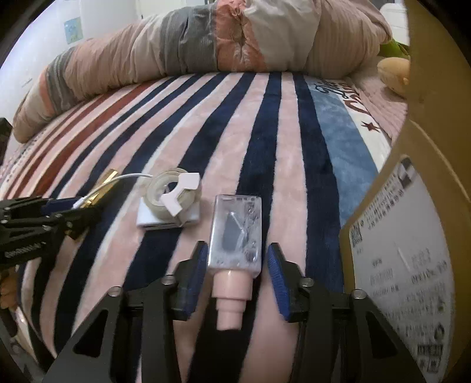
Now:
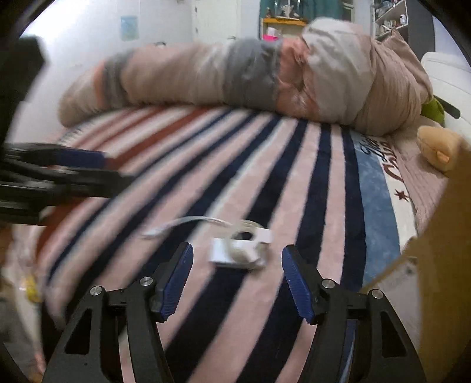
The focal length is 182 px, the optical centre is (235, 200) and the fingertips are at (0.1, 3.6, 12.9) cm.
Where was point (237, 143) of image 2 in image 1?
[173, 103]
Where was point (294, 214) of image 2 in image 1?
[235, 154]
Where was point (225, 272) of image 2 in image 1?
[157, 235]
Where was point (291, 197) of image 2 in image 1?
[231, 139]
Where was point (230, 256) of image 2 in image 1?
[156, 215]
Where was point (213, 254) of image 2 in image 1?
[136, 214]
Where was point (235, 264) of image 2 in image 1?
[164, 224]
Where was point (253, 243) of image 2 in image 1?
[175, 192]
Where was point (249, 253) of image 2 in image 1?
[170, 205]
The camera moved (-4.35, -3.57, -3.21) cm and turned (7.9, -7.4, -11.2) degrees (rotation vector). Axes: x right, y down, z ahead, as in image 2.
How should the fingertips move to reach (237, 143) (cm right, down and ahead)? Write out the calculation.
Match in image 1: (173, 103)
Lens distortion: too large to triangulate
Depth by eye ≈ 34.2 cm
Right of the camera ≈ 0.4 cm
Down from the camera ≈ -11.1 cm
Offset = (right, down, depth) - fingertips = (0.4, -11.1, 34.2) - (0.1, 3.6, 12.9) = (0.3, -14.7, 21.3) cm
Is that point where the fingertips would close? no
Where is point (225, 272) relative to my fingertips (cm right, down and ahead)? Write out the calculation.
Match in image 1: (157, 235)
Lens distortion: too large to triangulate
Depth by eye ≈ 16.6 cm
Right of the camera ≈ -1.0 cm
Down from the camera ≈ 7.0 cm
Offset = (right, down, depth) - fingertips = (-1.0, 7.0, 16.6) - (0.1, 3.6, 12.9) = (-1.1, 3.4, 3.7) cm
Is that point where the fingertips would close? no
